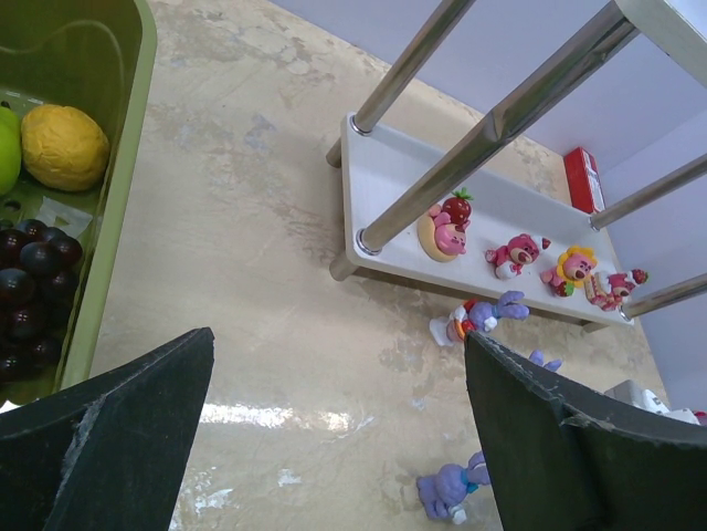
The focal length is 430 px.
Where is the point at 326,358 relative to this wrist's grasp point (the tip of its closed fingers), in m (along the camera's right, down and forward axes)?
(-0.025, 0.064, 0.275)

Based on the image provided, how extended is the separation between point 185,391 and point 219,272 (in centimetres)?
29.3

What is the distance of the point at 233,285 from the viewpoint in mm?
405

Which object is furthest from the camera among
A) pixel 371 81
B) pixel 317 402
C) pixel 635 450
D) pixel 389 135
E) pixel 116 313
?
pixel 371 81

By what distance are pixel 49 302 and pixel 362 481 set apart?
0.289 metres

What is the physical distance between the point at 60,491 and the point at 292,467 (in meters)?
0.318

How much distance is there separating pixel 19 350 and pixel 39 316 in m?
0.023

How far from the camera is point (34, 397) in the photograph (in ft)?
0.916

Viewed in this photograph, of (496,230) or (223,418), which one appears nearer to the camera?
(223,418)

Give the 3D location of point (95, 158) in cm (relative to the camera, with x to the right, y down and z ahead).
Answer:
(-19.8, -8.2, 31.8)

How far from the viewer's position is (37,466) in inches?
2.63

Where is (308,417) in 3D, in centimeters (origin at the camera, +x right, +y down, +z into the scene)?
(-4.7, 13.4, 38.8)

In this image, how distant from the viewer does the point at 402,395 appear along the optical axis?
453 mm

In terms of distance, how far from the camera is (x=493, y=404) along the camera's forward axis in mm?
116

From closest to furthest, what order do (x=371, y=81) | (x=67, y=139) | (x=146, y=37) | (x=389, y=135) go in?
1. (x=146, y=37)
2. (x=67, y=139)
3. (x=389, y=135)
4. (x=371, y=81)

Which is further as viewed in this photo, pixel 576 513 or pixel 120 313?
pixel 120 313

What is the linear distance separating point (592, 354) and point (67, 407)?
73.3 centimetres

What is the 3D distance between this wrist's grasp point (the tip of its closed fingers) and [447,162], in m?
0.224

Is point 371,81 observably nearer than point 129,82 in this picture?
No

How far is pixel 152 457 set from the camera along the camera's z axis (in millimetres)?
104

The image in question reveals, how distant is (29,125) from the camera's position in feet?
0.967

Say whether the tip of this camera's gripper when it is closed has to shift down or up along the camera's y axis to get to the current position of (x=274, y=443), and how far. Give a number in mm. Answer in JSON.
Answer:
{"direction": "down", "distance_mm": 123}

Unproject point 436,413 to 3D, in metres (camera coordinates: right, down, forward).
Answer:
(0.083, 0.156, 0.466)

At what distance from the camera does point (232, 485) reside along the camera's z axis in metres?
0.333

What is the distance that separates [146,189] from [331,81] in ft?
1.107

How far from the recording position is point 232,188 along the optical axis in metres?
0.451

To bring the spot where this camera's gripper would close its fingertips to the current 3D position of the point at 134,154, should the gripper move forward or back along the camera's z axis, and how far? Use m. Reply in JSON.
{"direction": "forward", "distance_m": 0.073}
